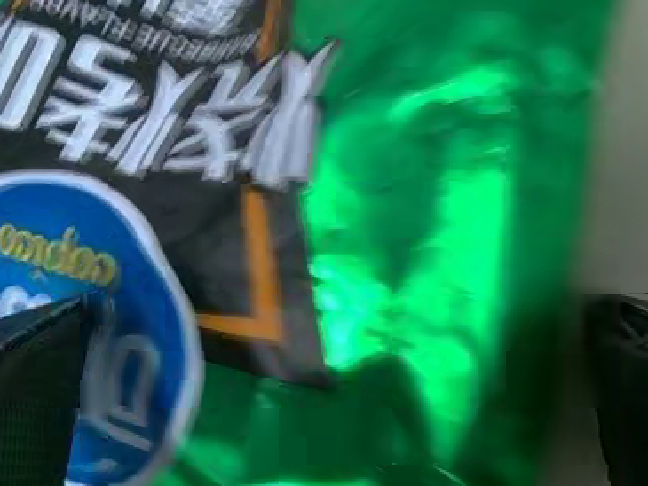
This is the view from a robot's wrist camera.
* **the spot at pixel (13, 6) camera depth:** 11.5 cm.
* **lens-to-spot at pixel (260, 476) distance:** 9.0 cm.
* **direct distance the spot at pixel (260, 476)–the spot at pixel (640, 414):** 4.7 cm.
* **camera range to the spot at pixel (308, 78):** 10.0 cm.
